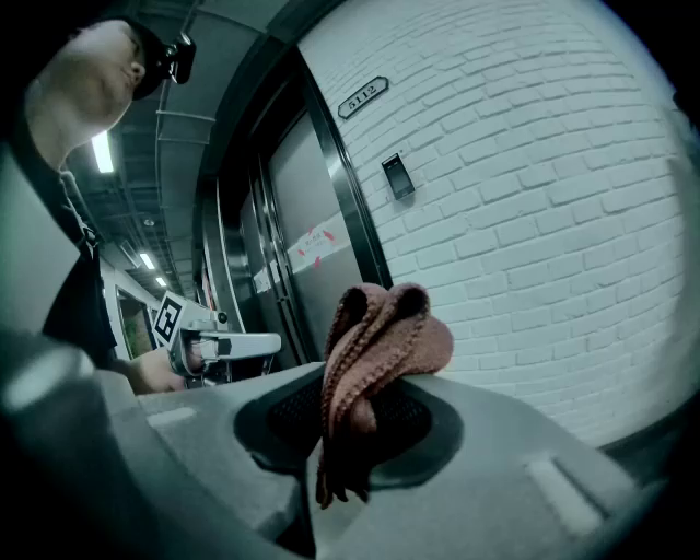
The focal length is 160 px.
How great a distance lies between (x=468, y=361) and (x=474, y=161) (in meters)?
0.629

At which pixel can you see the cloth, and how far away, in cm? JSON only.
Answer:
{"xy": [375, 362], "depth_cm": 6.7}

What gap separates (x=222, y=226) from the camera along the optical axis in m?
1.841

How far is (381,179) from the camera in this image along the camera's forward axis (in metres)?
0.545

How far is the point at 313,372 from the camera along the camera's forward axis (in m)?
0.080

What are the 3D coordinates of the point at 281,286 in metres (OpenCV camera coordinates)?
(-0.568, 0.061, 1.290)

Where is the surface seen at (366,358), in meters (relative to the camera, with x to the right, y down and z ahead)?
(0.007, 0.036, 0.070)

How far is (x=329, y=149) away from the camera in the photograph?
1.982ft

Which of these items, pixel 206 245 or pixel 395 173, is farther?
pixel 206 245

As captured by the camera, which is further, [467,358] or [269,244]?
[269,244]

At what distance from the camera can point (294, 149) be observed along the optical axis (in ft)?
3.480

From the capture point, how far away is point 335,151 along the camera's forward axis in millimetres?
589

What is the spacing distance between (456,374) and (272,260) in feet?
4.842

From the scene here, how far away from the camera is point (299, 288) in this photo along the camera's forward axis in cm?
127.2

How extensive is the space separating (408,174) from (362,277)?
0.387 meters

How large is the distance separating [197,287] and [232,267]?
4080mm

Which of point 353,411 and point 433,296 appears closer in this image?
point 353,411

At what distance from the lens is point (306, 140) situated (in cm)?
96.2
